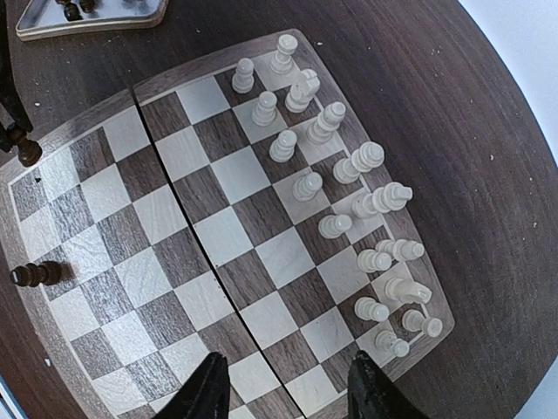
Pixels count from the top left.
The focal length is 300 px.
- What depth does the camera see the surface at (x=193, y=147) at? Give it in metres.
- approximately 0.186 metres
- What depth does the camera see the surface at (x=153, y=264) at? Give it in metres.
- approximately 0.171 metres
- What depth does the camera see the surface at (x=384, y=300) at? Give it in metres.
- approximately 0.197 metres
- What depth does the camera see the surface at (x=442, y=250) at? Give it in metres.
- approximately 0.242 metres
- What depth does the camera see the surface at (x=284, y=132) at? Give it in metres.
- approximately 0.172 metres
